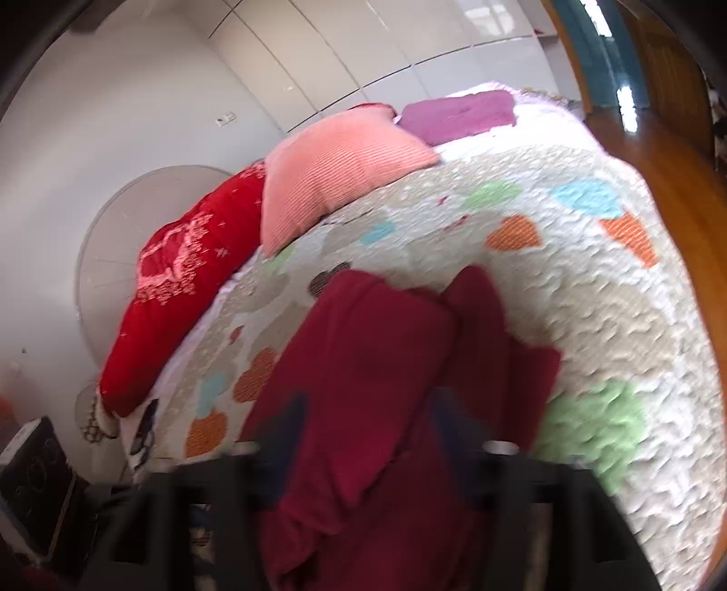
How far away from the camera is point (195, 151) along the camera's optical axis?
1386mm

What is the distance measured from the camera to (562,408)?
0.143 meters

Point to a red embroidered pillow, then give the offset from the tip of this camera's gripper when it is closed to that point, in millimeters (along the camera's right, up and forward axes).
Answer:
(181, 282), offset (-470, 142, 469)

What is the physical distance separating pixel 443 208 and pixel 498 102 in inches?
18.62

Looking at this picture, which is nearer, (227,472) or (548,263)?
(227,472)

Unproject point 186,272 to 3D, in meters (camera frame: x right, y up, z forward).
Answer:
(-0.459, 0.133, 0.605)

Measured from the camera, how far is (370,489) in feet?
0.567

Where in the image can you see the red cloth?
[376, 363]

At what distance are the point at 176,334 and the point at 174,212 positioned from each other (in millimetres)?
1216

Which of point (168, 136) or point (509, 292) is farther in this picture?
point (168, 136)

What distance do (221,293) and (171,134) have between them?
1.609 meters

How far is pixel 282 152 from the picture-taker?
57.4 centimetres

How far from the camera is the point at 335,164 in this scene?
18.50 inches

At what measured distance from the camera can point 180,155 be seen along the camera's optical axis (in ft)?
4.281

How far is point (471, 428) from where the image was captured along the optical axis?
7.9 cm

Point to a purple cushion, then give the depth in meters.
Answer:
(454, 116), 0.540 meters

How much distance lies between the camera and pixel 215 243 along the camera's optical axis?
2.107 ft

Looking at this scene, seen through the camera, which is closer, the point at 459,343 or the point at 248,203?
the point at 459,343

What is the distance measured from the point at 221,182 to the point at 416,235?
5.964ft

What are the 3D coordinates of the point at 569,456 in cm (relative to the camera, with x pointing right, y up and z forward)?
(12.4, -8.0, 12.3)

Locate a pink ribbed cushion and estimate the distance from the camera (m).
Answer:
[327, 172], 0.479 m
